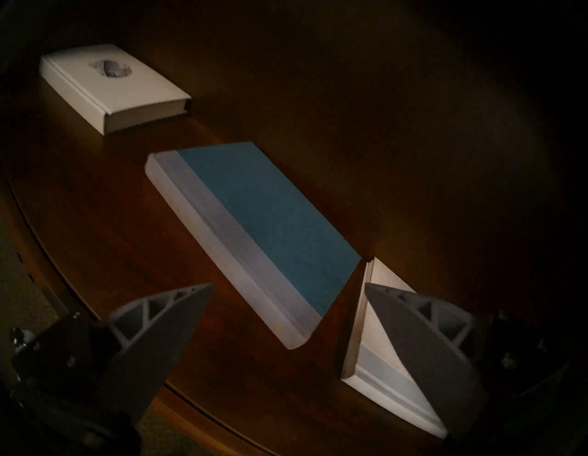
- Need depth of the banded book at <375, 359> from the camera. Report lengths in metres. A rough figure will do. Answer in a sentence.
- The banded book at <375, 359> sits 0.22m from the camera.
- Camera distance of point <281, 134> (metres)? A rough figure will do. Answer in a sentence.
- The range from the camera to point <281, 134> is 0.32m.
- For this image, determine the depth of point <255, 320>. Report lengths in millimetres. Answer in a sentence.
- In camera coordinates, point <255, 320> has a depth of 206mm.
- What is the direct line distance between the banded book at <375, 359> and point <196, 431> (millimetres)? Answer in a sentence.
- A string stretched from the banded book at <375, 359> to point <196, 431> would measure 182mm.
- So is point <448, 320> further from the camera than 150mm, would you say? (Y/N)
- N
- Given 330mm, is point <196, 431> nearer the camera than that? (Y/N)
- Y
